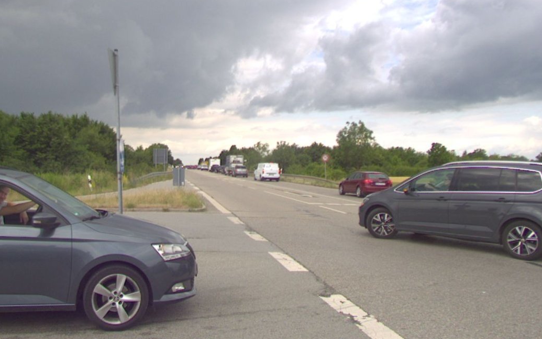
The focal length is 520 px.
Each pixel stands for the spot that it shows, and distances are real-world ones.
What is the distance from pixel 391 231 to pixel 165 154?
212ft

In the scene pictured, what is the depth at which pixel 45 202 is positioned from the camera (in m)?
4.46

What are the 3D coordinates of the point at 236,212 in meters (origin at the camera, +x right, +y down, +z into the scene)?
(-1.14, 1.35, 17.07)

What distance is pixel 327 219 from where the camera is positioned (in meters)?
15.7

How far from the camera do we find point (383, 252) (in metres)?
9.68

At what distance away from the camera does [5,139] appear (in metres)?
36.6

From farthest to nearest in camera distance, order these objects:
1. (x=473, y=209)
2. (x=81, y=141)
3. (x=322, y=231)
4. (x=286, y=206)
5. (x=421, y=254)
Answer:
(x=81, y=141) → (x=286, y=206) → (x=322, y=231) → (x=473, y=209) → (x=421, y=254)

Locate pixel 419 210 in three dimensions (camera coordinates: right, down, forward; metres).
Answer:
(2.89, 0.79, 11.04)

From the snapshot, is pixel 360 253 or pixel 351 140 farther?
pixel 351 140

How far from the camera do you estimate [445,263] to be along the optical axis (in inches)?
350

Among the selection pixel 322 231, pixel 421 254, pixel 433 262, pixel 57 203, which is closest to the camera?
pixel 57 203

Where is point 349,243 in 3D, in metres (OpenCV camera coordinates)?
(1.51, 1.43, 10.87)

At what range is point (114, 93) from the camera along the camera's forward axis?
27.7ft

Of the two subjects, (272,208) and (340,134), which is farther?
(340,134)

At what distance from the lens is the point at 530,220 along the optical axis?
9.79 m

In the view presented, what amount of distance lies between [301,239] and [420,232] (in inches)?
93.3

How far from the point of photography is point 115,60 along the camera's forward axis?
8.49m

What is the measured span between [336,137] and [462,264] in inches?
1902

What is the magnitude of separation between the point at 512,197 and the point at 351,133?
47.5 metres

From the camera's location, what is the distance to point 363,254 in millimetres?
9345

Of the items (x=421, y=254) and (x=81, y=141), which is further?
(x=81, y=141)

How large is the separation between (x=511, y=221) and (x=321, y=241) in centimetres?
332

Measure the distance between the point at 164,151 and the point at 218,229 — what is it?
63.1 m
